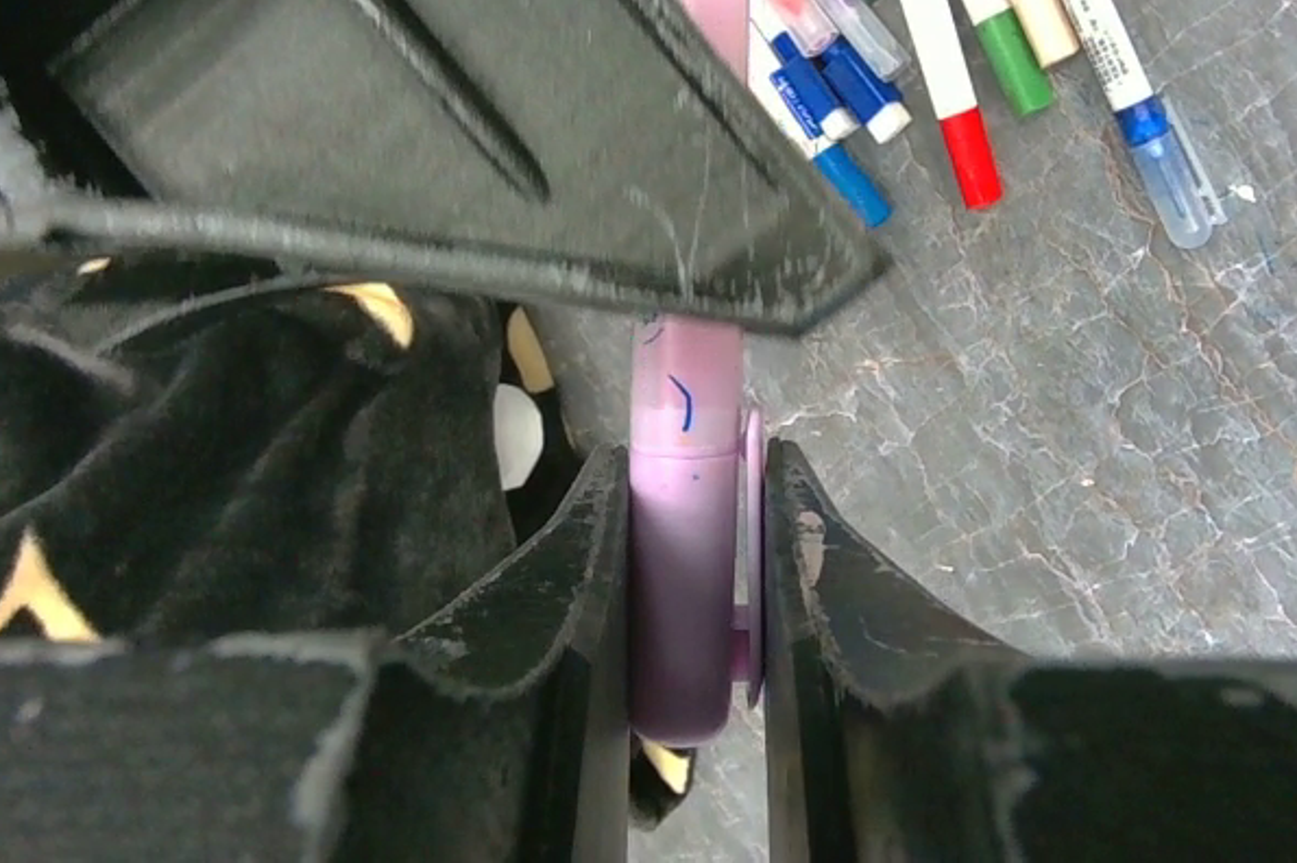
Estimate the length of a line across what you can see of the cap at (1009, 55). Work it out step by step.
True size ≈ 3.0 cm
Endpoints: (989, 17), (1039, 110)
Apparent size = √((1039 − 989)² + (110 − 17)²) = 106 px
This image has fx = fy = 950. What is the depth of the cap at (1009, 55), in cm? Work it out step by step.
Distance = focal length × true size ÷ apparent size = 950 × 3.0 ÷ 106 = 26.9 cm
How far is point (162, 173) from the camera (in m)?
0.10
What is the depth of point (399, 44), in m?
0.10
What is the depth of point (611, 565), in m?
0.10
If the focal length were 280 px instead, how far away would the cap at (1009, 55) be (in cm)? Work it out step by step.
Distance = focal length × true size ÷ apparent size = 280 × 3.0 ÷ 106 = 7.9 cm
